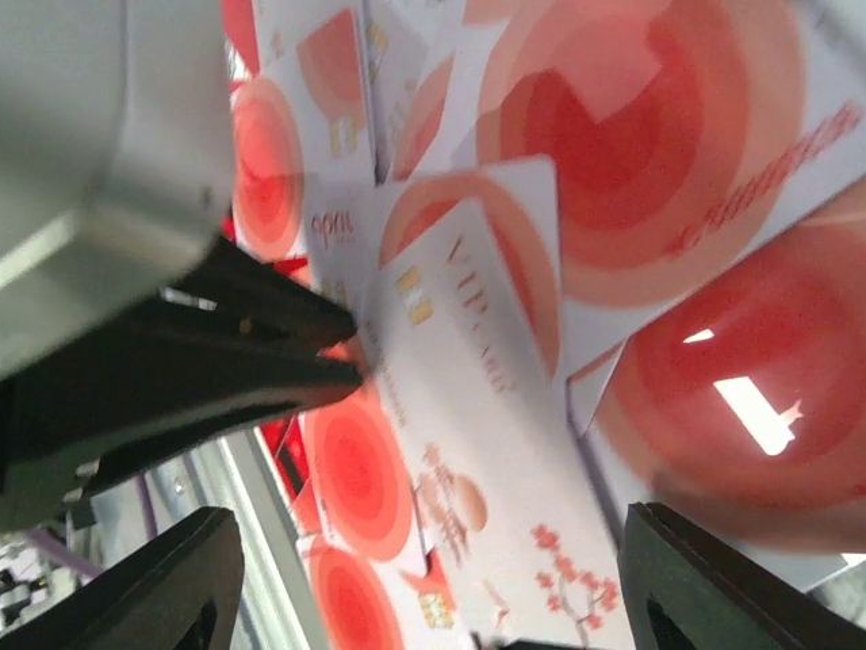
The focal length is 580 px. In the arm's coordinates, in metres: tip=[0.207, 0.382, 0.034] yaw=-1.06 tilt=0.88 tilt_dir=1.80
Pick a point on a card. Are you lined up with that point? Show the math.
Card: pixel (509, 508)
Where the gripper would land if it went straight down: (539, 487)
Gap right in the image ≈ -0.008 m
Gap up in the image ≈ -0.007 m
Image right, in the arm's axes = (cos(yaw), sin(yaw)) = (cos(-1.06), sin(-1.06)) = (0.489, -0.872)
Image up, in the arm's axes = (-sin(yaw), cos(yaw)) = (0.872, 0.489)
Move = gap right * image right + gap up * image up = -0.008 * (0.489, -0.872) + (-0.007) * (0.872, 0.489) = (-0.010, 0.004) m
Target = tip + move = (0.207, 0.382) + (-0.010, 0.004) = (0.197, 0.386) m
Length of the move = sqrt((-0.010)^2 + 0.004^2) = 0.011 m
Lined up (within 0.02 m)? 0.011 < 0.02, so yes
